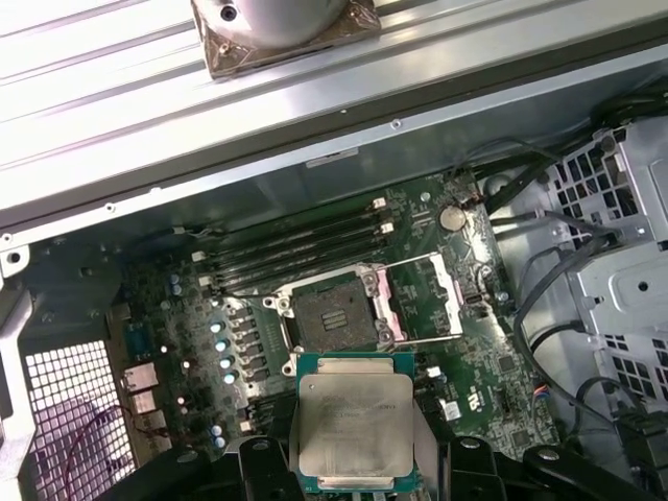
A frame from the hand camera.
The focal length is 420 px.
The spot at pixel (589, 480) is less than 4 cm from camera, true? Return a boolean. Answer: False
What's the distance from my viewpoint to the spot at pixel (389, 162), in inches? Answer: Roughly 10.8 in
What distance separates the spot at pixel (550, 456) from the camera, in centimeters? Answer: Roughly 10.4 cm
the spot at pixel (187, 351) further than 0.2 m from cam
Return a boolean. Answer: True
